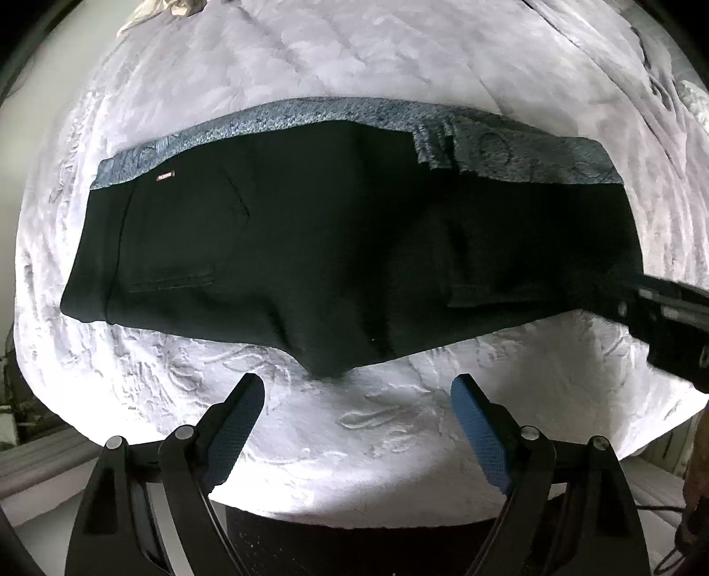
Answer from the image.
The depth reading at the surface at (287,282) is 18.4 cm.
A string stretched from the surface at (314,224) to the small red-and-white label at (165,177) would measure 16.4 cm.
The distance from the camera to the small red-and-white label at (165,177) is 19.3 cm.
